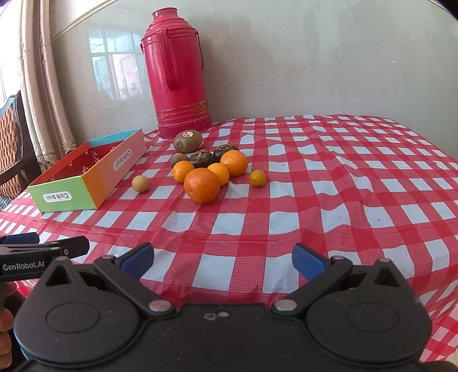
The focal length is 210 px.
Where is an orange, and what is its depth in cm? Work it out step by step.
Position in the image: (201, 181)
Edge pixels: (189, 172), (215, 198)
Span in the image = √((215 - 189)² + (198 - 172)²) = 37 px
True span ≈ 4.2 cm
Distance = focal length × true span / span in the image = 210 × 4.2 / 37 = 23.8 cm
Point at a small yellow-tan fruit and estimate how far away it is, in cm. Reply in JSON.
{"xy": [140, 181], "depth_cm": 28.7}
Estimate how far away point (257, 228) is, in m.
0.201
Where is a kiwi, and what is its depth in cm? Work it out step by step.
Position in the image: (186, 141)
Edge pixels: (173, 143), (202, 139)
Span in the image = √((202 - 173)² + (143 - 139)²) = 29 px
True span ≈ 5.6 cm
Distance = focal length × true span / span in the image = 210 × 5.6 / 29 = 40.6 cm
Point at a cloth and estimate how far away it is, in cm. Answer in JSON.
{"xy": [361, 189], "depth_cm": 21.4}
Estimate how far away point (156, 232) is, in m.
0.214
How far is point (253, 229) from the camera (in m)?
0.201
